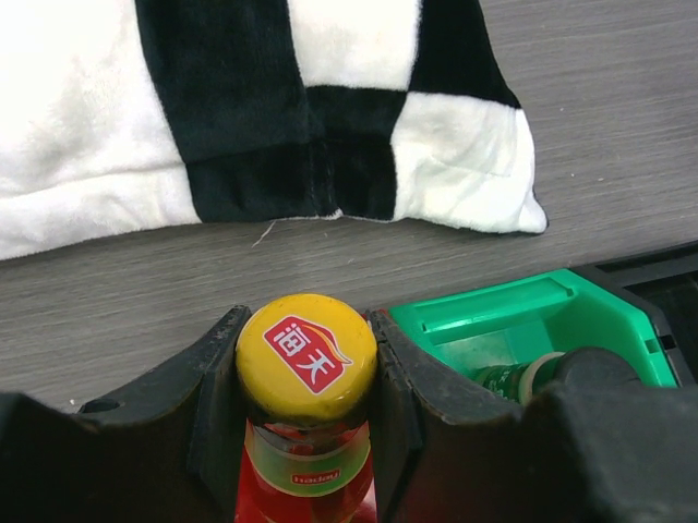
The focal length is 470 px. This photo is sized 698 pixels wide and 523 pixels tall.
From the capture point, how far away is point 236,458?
0.110 meters

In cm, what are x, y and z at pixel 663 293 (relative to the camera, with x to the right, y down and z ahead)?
(22.1, 2.3, 34.6)

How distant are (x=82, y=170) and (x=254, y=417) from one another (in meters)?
0.178

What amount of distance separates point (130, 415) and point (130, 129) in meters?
0.185

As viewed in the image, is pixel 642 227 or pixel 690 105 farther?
pixel 690 105

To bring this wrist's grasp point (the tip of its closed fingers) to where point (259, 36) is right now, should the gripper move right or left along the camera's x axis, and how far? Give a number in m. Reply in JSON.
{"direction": "left", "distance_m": 0.024}

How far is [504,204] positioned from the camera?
308 mm

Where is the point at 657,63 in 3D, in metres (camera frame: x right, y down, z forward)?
(0.257, -0.166, 0.412)

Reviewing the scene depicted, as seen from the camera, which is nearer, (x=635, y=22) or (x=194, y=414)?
(x=194, y=414)

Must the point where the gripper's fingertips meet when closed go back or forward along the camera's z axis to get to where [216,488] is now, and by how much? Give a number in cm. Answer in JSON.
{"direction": "back", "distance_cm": 6.1}

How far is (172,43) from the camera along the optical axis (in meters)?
0.191

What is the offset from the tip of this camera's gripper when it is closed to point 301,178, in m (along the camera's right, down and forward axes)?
(-0.011, -0.062, 0.093)

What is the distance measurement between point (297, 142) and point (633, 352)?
20.5cm

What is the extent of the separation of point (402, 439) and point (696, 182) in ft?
1.333

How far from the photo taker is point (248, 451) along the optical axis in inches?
5.13

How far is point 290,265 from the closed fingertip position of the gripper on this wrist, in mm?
172

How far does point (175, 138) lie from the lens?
0.218 m

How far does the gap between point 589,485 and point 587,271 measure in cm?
29.7

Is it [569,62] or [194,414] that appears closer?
[194,414]

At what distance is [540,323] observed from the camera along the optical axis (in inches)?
12.79

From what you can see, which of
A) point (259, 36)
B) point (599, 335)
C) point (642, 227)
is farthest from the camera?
point (642, 227)

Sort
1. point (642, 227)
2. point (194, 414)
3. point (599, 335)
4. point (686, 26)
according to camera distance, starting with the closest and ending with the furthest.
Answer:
point (194, 414)
point (599, 335)
point (642, 227)
point (686, 26)

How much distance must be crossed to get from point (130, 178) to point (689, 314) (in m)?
0.373

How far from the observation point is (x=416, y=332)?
0.853ft

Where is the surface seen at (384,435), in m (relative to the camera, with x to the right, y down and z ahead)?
(0.007, 0.036, 0.099)

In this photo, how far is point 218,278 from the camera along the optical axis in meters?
0.309

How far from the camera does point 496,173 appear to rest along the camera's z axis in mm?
300
